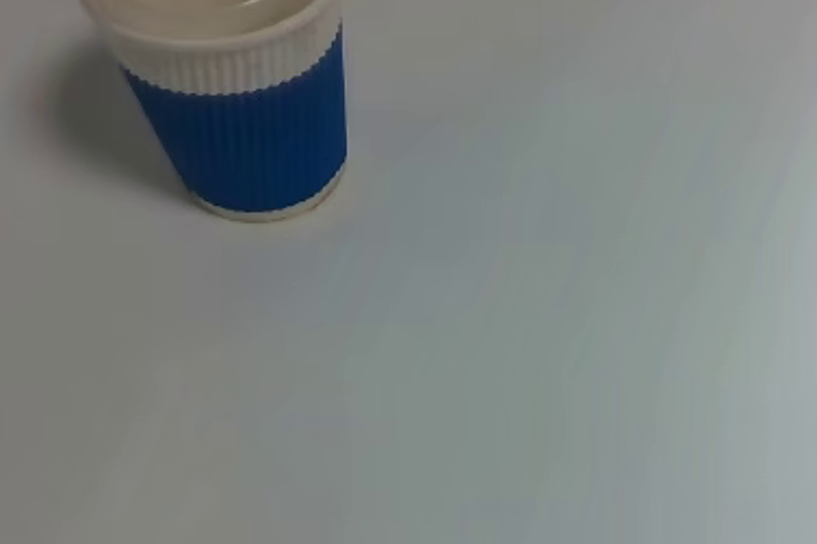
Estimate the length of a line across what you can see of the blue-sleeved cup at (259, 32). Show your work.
True size ≈ 6.9 cm
Edge pixels: (115, 56), (342, 19)
Apparent size = √((342 − 115)² + (56 − 19)²) = 230 px
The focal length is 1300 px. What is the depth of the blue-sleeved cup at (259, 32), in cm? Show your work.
Depth = focal length × true size / apparent size = 1300 × 6.9 / 230 = 39.0 cm
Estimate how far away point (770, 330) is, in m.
0.449
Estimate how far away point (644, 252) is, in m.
0.466
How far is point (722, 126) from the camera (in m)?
0.504
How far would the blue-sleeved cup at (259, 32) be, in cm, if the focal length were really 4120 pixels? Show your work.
Depth = focal length × true size / apparent size = 4120 × 6.9 / 230 = 123.6 cm
